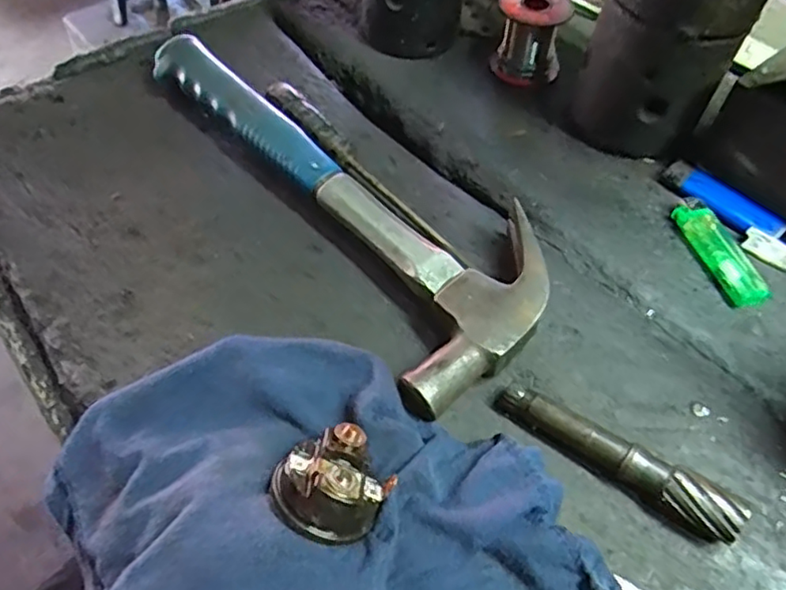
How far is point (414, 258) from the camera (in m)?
0.384
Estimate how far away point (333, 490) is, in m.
0.253
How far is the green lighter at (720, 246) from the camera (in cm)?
37.9
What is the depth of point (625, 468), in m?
0.289
